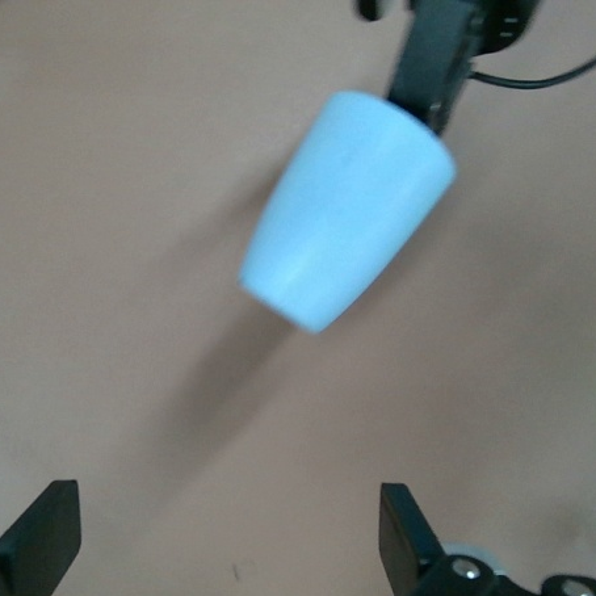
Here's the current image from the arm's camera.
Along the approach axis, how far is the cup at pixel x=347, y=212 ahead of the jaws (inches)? 6.0
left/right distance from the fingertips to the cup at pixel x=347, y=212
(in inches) right by 2.4
